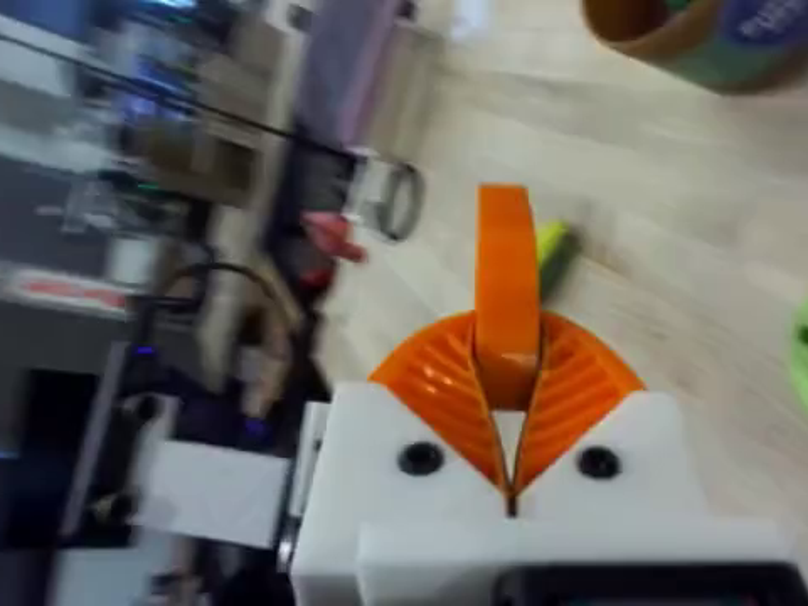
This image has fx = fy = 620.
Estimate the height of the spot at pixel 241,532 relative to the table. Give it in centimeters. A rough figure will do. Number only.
21

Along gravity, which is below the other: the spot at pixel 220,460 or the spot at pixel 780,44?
spot at pixel 780,44

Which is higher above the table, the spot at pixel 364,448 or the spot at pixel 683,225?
spot at pixel 364,448

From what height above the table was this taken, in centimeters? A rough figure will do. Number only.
33

